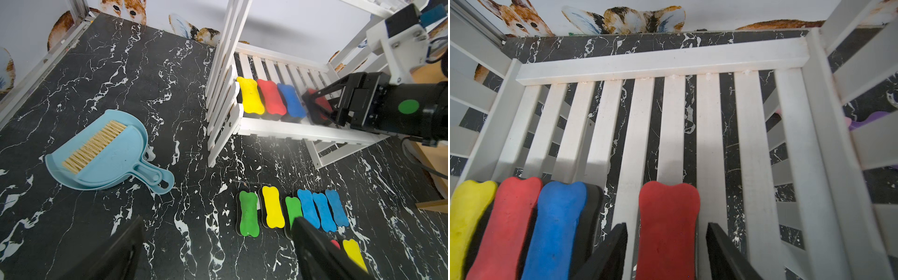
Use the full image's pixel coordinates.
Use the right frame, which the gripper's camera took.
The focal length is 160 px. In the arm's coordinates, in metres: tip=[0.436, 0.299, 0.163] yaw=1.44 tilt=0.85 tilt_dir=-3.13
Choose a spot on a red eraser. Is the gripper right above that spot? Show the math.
Red eraser: at (669, 200)
Spot straight below the gripper: (668, 231)
Error right in the image ≈ 0.002 m
Error up in the image ≈ 0.015 m
Image right, in the arm's axes = (cos(yaw), sin(yaw)) = (cos(1.44), sin(1.44)) = (0.130, 0.991)
Image up, in the arm's axes = (-sin(yaw), cos(yaw)) = (-0.991, 0.130)
Move = error right · image right + error up · image up = 0.002 · (0.130, 0.991) + 0.015 · (-0.991, 0.130) = (-0.015, 0.004) m
Goal = tip + move = (0.436, 0.299) + (-0.015, 0.004) = (0.421, 0.303) m
Length of the move = √((-0.015)² + 0.004²) = 0.016 m
Lined up (within 0.02 m)? 0.016 < 0.02, so yes
